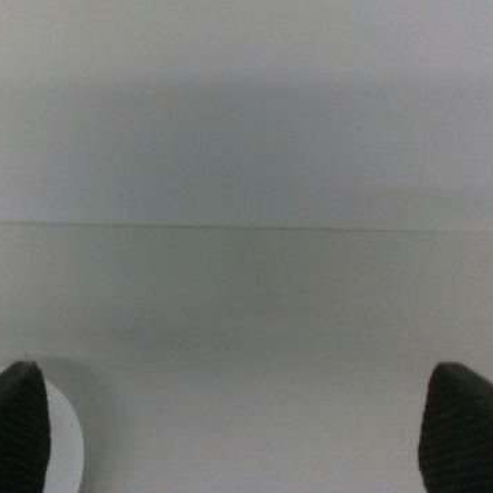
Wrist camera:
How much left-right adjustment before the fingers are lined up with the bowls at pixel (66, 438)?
11.4 cm to the left, roughly.
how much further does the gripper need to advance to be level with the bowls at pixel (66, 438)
Around 31.8 cm to go.
